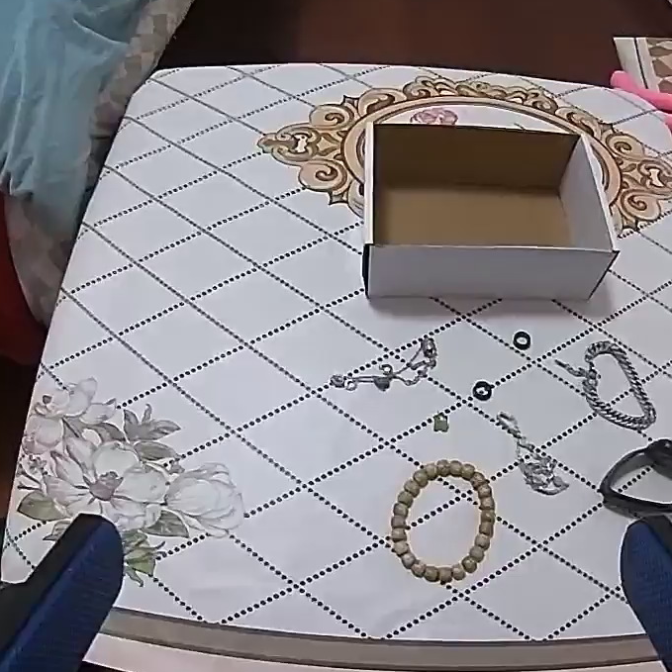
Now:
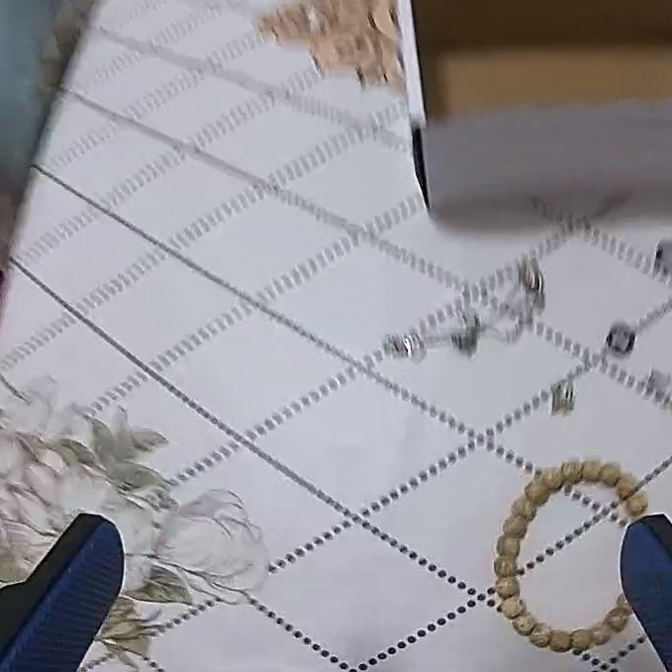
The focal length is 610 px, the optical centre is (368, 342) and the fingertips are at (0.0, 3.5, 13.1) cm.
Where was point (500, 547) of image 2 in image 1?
[395, 510]
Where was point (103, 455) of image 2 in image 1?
[131, 435]
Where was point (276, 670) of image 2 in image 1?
[244, 584]
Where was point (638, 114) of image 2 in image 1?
[508, 252]
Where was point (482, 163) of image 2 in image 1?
[407, 272]
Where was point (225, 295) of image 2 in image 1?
[225, 336]
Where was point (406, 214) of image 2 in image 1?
[352, 297]
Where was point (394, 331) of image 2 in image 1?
[338, 372]
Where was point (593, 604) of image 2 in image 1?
[453, 551]
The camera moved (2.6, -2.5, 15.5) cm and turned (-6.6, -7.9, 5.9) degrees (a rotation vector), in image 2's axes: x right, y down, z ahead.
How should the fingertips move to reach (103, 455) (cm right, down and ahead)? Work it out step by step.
Same point in image 1: (131, 435)
Lens distortion: noticeable, but triangulation still works here
With the camera's turn undone = (131, 435) rotated by (6.6, 7.9, -5.9) degrees = (232, 380)
Parallax in x = 232 − 103 = 129 px
Pixels from centre = 232 − 368 = -136 px
Depth = (focal length × move right − pixels from centre × move ahead) ÷ parallax = (610 × 2.6 − (-136) × 15.5) ÷ 129 = (1586 − (-2108)) ÷ 129 = 3694 ÷ 129 = 28.6 cm
Right of the camera ≈ -13.5 cm
Down from the camera ≈ 5.8 cm
Offset = (right, down, depth) − fingertips = (-13.5, 5.8, 28.6) − (0.0, 3.5, 13.1) = (-13.5, 2.3, 15.5) cm
Between the fingers? no
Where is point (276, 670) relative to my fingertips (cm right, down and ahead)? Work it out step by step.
Same point in image 1: (244, 584)
Lens distortion: too large to triangulate
Depth ≈ 23.4 cm
Right of the camera ≈ -4.0 cm
Down from the camera ≈ 14.2 cm
Offset = (right, down, depth) − fingertips = (-4.0, 14.2, 23.4) − (0.0, 3.5, 13.1) = (-4.0, 10.7, 10.3) cm
Between the fingers? no
